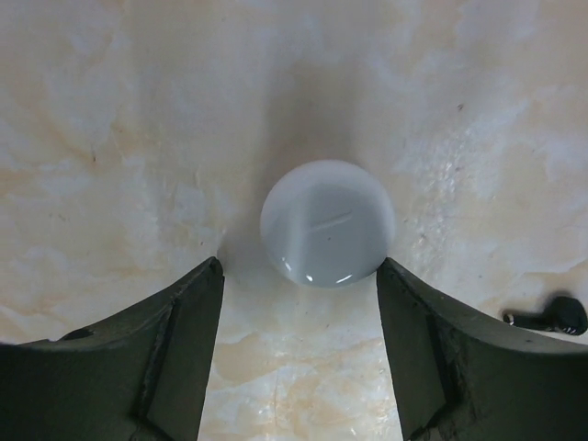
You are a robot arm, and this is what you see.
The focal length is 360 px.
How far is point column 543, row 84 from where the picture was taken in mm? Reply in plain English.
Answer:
Looks like 125 mm.
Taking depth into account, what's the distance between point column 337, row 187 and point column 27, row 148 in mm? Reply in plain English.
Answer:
120 mm or so.
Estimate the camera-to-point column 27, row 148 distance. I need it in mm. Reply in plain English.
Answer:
Roughly 136 mm from the viewpoint.
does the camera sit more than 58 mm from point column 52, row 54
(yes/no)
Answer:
yes
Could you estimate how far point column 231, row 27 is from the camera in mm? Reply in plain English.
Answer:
Its depth is about 120 mm.
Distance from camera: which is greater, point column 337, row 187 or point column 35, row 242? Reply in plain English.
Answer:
Point column 35, row 242, it's more distant.
